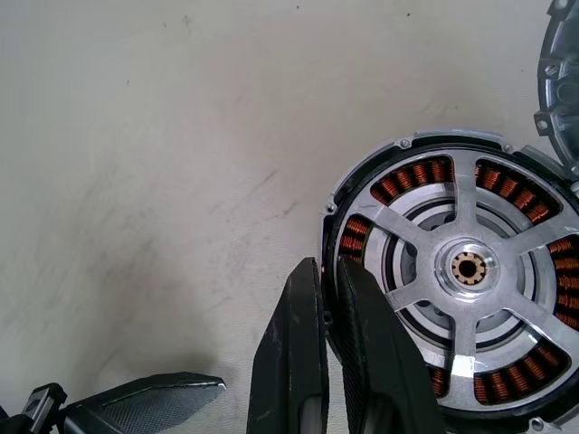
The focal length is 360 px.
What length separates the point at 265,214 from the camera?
17.6 cm

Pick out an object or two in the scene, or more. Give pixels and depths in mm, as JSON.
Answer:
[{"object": "spoked rotor", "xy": [412, 237], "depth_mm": 96}, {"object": "motor housing", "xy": [425, 174], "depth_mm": 99}]

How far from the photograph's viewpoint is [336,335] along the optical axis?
88mm

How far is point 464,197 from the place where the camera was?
0.095 meters

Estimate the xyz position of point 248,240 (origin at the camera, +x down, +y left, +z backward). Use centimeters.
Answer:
(1.1, 1.8, -17.6)

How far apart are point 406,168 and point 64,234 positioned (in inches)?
8.22

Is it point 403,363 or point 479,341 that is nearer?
point 403,363

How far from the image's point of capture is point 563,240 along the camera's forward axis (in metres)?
0.093

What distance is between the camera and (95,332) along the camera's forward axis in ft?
0.634

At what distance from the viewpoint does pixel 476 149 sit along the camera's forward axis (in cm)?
9.6

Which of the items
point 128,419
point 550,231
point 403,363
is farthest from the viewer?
point 128,419

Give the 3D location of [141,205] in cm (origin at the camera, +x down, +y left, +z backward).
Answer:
(-0.6, 8.2, -20.3)

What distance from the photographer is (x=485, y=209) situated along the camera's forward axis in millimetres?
97

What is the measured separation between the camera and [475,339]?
0.092 meters

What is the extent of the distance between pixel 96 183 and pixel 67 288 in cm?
6.5

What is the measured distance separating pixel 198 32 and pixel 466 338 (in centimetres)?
21.7

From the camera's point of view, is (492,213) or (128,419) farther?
(128,419)

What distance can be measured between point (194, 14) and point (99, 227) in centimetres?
14.3
